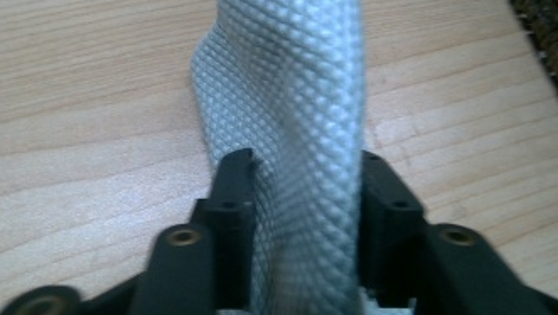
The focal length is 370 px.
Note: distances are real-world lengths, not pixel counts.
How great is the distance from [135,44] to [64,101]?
32mm

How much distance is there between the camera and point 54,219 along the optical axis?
11.3 centimetres

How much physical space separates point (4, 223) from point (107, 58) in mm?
65

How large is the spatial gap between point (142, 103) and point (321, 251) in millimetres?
84

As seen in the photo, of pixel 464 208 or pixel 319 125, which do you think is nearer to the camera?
pixel 319 125

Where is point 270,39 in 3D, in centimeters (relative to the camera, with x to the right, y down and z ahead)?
(-0.2, -2.7, 8.2)

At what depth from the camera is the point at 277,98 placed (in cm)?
8.8

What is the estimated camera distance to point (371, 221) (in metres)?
0.08

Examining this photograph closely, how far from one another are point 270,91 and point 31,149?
0.09 m

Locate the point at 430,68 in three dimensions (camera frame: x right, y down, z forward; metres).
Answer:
(0.058, -0.034, 0.143)

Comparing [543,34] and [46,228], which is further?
[543,34]

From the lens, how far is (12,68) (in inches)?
4.90

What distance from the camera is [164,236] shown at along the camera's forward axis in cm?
6.9

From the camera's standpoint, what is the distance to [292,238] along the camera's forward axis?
85mm

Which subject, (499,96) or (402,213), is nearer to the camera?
(402,213)

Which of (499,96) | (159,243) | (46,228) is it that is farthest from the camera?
(499,96)

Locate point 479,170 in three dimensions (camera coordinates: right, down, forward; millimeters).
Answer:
(72, 5, 134)

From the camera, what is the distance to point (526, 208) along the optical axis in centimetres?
13.2

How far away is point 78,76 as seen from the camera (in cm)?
12.6

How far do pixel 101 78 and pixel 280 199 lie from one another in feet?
0.27

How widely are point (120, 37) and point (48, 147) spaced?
0.154ft

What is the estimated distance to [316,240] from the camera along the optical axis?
7.9 cm

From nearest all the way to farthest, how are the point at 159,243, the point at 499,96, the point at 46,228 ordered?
1. the point at 159,243
2. the point at 46,228
3. the point at 499,96
